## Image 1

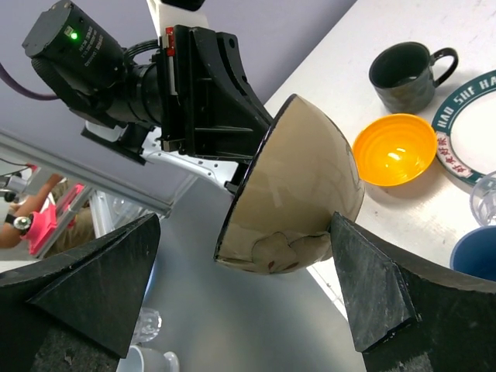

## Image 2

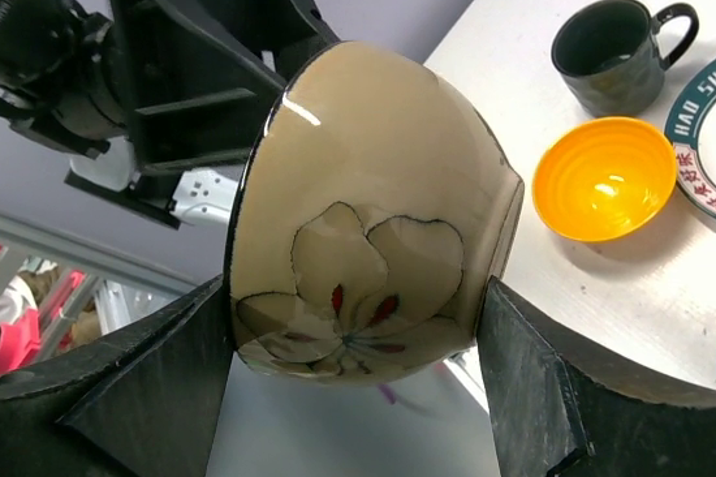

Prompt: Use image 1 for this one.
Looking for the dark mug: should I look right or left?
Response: right

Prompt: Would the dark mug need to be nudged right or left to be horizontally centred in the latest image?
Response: left

